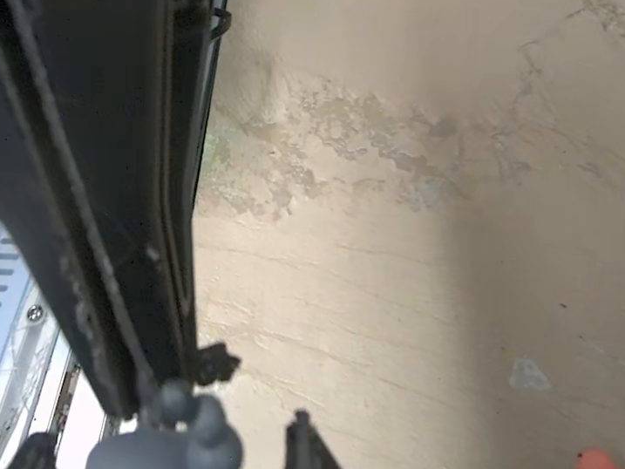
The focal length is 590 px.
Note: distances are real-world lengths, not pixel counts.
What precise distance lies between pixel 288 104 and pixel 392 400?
0.672ft

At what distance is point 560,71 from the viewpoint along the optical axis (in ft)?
1.443

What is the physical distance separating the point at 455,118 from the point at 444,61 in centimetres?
5.6

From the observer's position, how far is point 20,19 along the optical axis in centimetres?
6.4

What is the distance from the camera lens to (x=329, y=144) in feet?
1.342

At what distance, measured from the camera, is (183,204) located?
9.9 cm

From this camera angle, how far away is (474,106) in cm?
42.4

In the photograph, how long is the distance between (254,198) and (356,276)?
8.0cm

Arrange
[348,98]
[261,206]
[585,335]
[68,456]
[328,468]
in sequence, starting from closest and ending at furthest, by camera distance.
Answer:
[328,468] < [68,456] < [585,335] < [261,206] < [348,98]

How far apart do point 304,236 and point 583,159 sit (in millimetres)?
171

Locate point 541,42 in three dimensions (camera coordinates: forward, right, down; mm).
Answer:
(457, 158, -132)

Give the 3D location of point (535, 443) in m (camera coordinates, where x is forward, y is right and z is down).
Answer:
(0.310, 0.093, 0.083)

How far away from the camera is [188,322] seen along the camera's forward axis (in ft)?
0.317

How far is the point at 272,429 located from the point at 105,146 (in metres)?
0.256

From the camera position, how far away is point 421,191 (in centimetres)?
38.6

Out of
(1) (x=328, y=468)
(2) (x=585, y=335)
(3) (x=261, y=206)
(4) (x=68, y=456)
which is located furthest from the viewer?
(3) (x=261, y=206)

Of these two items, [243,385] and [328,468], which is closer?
[328,468]

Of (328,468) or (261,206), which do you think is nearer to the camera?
(328,468)

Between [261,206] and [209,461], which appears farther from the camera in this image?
[261,206]

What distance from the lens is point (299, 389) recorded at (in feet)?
1.048

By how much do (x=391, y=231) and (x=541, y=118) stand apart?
0.129 meters

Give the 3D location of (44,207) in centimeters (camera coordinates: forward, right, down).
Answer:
(7.5, -3.6, -0.3)

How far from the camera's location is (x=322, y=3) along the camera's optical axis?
1.623 feet
